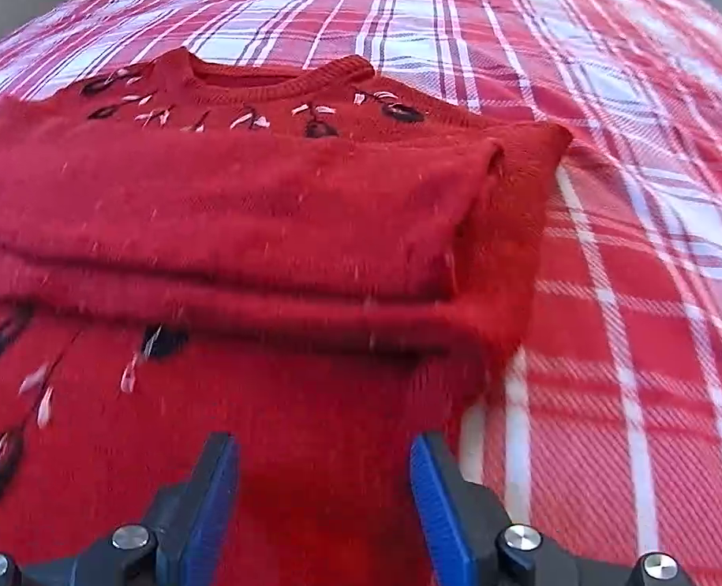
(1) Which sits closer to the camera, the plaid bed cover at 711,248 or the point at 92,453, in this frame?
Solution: point at 92,453
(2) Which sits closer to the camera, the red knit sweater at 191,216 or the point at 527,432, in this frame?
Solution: point at 527,432
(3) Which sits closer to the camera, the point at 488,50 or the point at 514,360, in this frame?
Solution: point at 514,360
